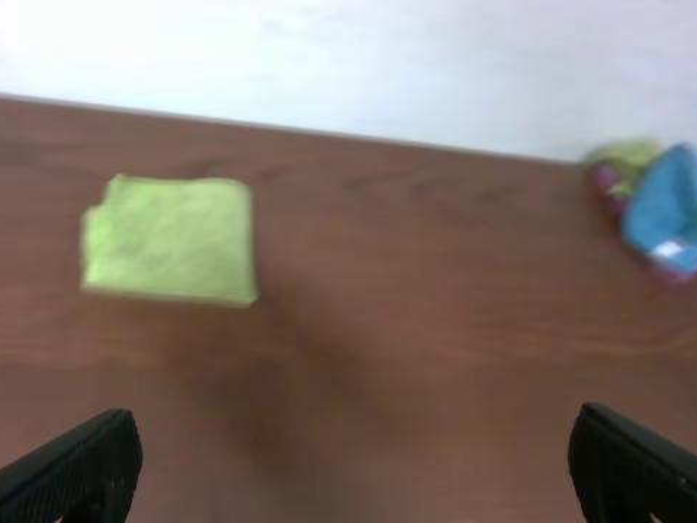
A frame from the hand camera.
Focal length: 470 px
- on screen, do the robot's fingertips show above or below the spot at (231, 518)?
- above
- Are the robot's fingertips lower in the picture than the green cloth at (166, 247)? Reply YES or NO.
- YES
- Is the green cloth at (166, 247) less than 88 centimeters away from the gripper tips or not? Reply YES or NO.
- YES
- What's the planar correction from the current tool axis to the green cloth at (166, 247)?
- 16.9 centimeters to the left; 10.9 centimeters down
